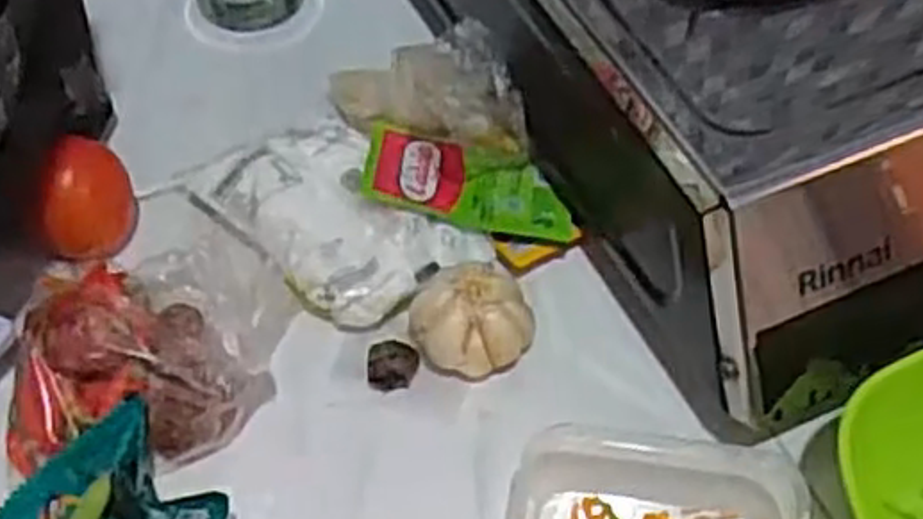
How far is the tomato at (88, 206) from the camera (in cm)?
50.7
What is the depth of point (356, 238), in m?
0.505
